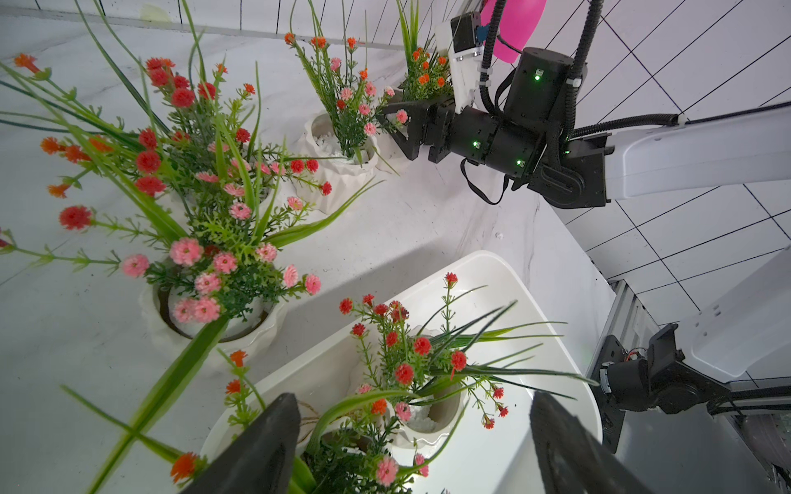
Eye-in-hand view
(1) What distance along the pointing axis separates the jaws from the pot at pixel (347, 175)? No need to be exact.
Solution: 239 mm
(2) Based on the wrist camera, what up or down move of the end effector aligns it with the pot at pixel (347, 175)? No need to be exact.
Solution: 17 mm up
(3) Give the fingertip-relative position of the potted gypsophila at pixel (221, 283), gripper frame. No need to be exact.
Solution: 88 mm left; 15 mm up; 48 mm forward
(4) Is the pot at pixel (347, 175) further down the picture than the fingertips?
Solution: no
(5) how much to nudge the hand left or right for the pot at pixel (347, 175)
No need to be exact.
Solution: 65 mm left
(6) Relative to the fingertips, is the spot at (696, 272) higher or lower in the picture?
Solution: higher
